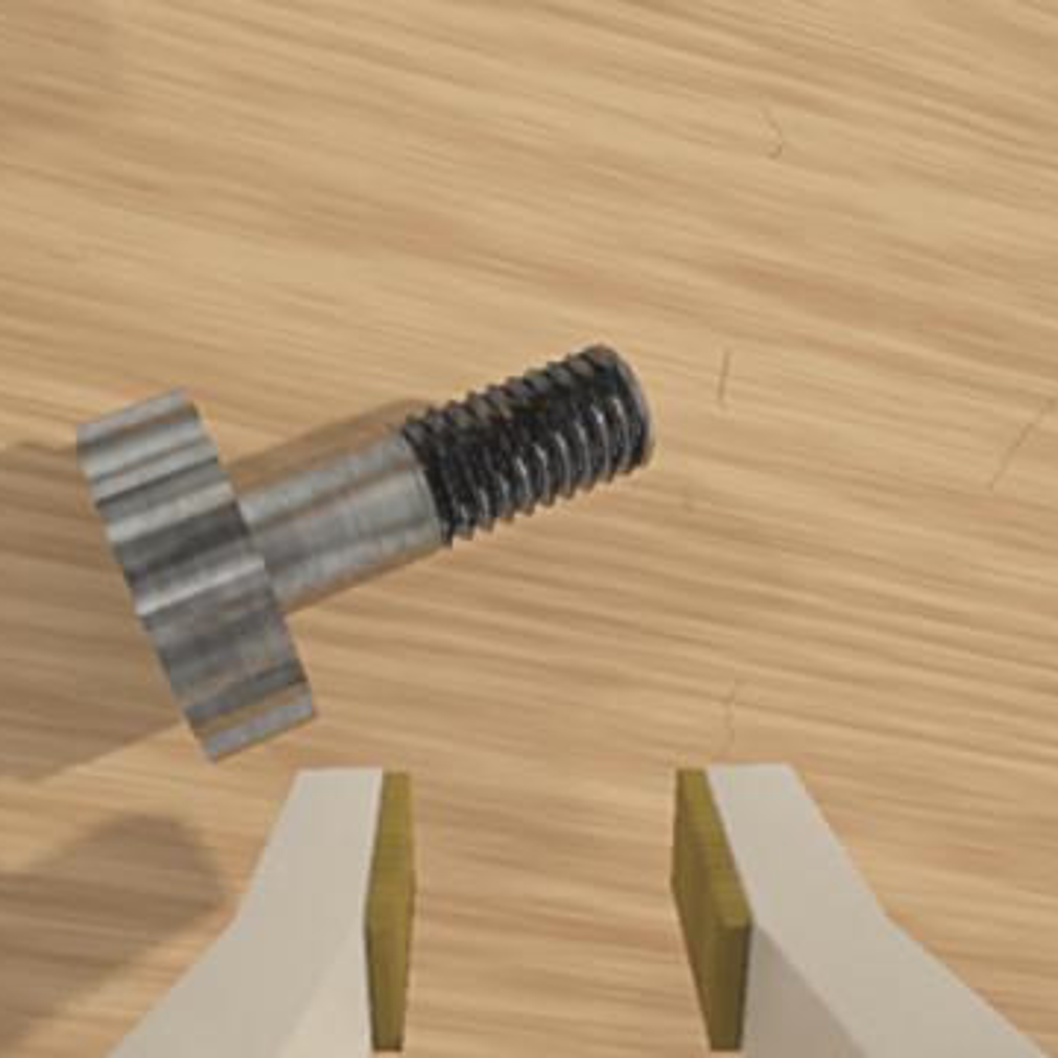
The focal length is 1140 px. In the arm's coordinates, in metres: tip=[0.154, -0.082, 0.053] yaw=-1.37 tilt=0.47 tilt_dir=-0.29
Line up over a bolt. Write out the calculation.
Bolt: at (330, 521)
Going straight down, the gripper lands at: (446, 755)
Error right in the picture ≈ -0.017 m
Error up in the picture ≈ 0.028 m
Picture right, in the arm's axes = (cos(yaw), sin(yaw)) = (cos(-1.37), sin(-1.37)) = (0.199, -0.980)
Picture up, in the arm's axes = (-sin(yaw), cos(yaw)) = (0.980, 0.199)
Move = error right * picture right + error up * picture up = -0.017 * (0.199, -0.980) + 0.028 * (0.980, 0.199) = (0.024, 0.022) m
New position = tip + move = (0.154, -0.082) + (0.024, 0.022) = (0.178, -0.060) m
Length of the move = sqrt(0.024^2 + 0.022^2) = 0.033 m
Already lined up (within 0.02 m)? 0.033 >= 0.02, so no
